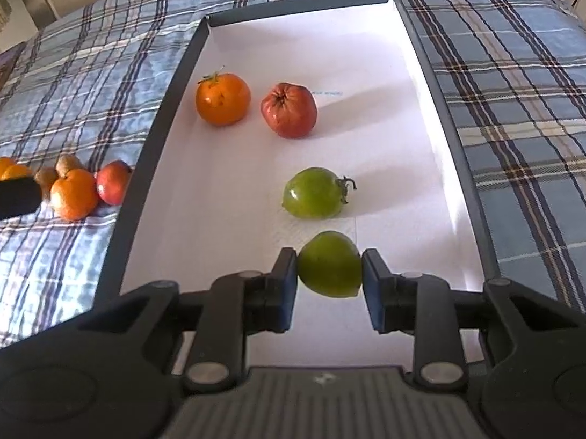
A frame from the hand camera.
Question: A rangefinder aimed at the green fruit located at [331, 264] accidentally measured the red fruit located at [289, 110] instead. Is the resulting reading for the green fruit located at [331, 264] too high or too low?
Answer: Too high.

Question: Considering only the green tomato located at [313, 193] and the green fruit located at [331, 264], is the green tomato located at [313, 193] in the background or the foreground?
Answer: The background.

